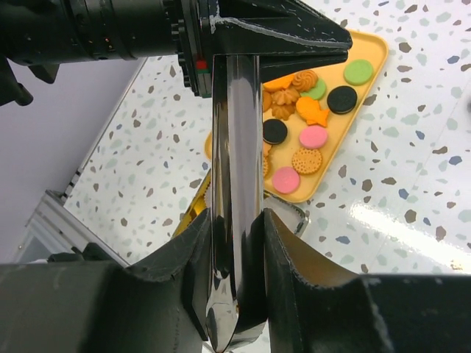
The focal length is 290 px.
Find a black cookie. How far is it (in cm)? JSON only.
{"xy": [342, 97], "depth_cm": 45.8}
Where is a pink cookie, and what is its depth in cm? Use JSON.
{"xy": [285, 179], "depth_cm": 46.6}
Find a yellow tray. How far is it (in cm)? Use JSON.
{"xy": [369, 47], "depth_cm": 47.5}
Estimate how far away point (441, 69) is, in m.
0.430
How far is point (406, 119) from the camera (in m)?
0.432
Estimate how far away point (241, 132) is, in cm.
15.1
